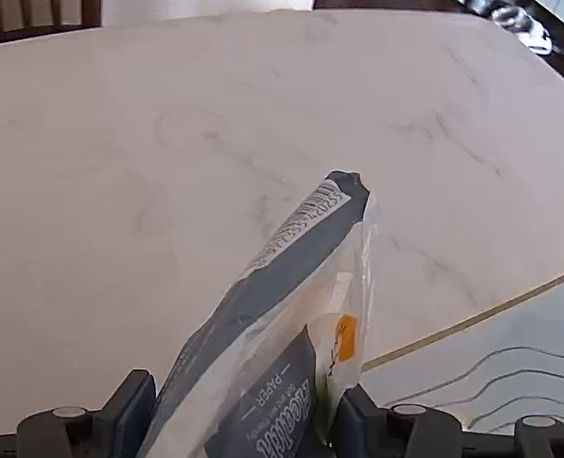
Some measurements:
the point at (451, 387) camera depth - 27 cm
Euclidean the point at (465, 146)–the point at (203, 277) - 21 cm
closer: the point at (465, 146) or the point at (392, 275) - the point at (392, 275)
distance from the point at (392, 275) to the point at (210, 36) - 23 cm
Euclidean the point at (451, 387)–the point at (348, 295) - 17 cm
depth at the point at (210, 36) - 42 cm
depth order the point at (203, 277) vs the point at (348, 295) - farther - the point at (203, 277)
